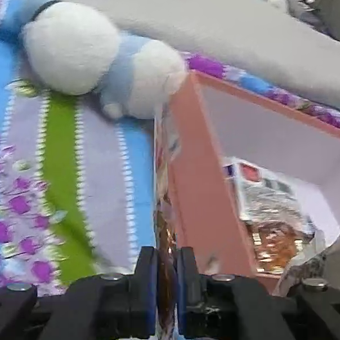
the point at <257, 112> rearward offset from the point at <37, 313> - 20.0 inches
deeper object, the pink box at <201, 189> vs the point at <208, 82> - The point at <208, 82>
viewer distance to the point at <151, 127> - 23.5 inches
measured distance the pink box at <201, 189> to the point at <202, 140> - 2.3 inches
